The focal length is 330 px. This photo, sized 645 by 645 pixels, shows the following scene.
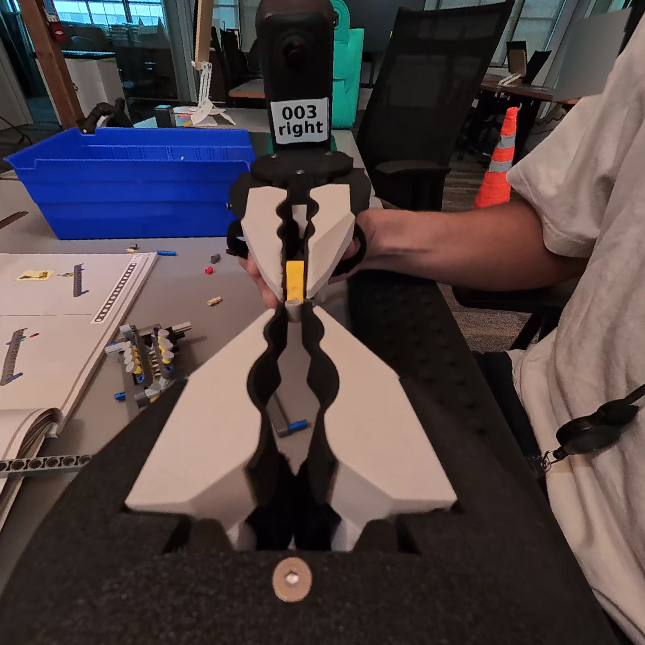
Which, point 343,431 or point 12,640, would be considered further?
point 343,431

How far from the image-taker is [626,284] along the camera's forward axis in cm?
23.8

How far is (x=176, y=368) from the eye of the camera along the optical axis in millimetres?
271

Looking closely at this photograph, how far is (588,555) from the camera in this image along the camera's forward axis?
212 mm

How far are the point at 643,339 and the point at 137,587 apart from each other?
283 mm

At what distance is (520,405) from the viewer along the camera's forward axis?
0.318 metres

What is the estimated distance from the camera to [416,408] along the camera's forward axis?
0.285 ft

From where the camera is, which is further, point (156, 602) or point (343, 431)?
point (343, 431)

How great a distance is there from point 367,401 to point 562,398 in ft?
0.897

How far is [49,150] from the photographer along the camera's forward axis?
45.6 cm

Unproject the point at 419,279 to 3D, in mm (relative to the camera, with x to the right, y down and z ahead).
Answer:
(99, -42, 359)

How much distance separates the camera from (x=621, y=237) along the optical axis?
24.9 centimetres

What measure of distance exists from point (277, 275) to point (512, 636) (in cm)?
14.0

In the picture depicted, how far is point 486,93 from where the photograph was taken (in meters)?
4.230

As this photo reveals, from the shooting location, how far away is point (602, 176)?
0.956 ft

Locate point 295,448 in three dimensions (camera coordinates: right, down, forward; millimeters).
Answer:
(-20, 88, 221)

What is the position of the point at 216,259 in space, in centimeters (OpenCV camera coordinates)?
(-13.8, -7.8, 41.9)

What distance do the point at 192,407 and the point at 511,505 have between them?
74 millimetres

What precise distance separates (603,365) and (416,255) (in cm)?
16.6

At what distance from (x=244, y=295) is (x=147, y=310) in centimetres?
10.1

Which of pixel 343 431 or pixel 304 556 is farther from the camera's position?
pixel 343 431
